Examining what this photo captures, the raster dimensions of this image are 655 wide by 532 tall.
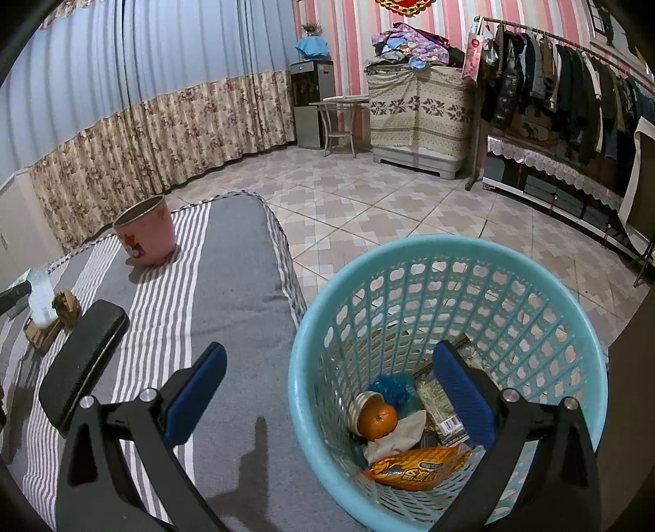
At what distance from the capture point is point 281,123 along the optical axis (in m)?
2.499

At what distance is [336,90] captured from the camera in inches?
88.46

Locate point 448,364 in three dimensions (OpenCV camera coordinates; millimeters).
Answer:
(49, 39, 90)

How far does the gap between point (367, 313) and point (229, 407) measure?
0.147 m

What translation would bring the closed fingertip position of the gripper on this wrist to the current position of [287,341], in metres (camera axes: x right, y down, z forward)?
(-0.030, 0.015, 0.044)

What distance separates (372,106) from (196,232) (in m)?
1.946

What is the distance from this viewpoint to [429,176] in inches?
67.29

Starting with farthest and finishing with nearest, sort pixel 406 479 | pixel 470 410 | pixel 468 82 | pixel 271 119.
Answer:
pixel 271 119 → pixel 468 82 → pixel 406 479 → pixel 470 410

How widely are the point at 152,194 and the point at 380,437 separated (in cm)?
248.8

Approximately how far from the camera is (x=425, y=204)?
1353mm

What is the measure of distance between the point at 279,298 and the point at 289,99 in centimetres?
296.4

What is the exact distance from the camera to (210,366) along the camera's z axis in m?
0.090

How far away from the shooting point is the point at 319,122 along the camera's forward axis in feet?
7.636

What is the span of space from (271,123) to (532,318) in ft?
9.559

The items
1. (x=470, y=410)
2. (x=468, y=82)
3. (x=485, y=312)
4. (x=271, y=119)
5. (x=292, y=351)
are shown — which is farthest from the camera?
(x=271, y=119)

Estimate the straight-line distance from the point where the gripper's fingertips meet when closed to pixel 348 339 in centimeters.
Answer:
9.1

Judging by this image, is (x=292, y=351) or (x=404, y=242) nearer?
(x=292, y=351)

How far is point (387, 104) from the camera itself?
1.598 m

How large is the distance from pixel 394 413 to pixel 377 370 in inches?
2.53

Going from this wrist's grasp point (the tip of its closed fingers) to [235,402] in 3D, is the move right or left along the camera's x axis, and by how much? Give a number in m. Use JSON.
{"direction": "left", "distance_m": 0.060}

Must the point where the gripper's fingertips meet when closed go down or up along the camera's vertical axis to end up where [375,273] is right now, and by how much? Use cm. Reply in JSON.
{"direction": "up", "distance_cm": 3.2}

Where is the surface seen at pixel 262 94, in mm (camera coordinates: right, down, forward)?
(-707, -1863, 2168)

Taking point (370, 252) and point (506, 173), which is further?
point (506, 173)

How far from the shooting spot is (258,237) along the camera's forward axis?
28.7 cm

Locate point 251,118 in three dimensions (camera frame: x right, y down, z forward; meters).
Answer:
(-0.817, -1.593, 2.246)

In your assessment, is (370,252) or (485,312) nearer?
(370,252)

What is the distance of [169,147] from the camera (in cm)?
178.7
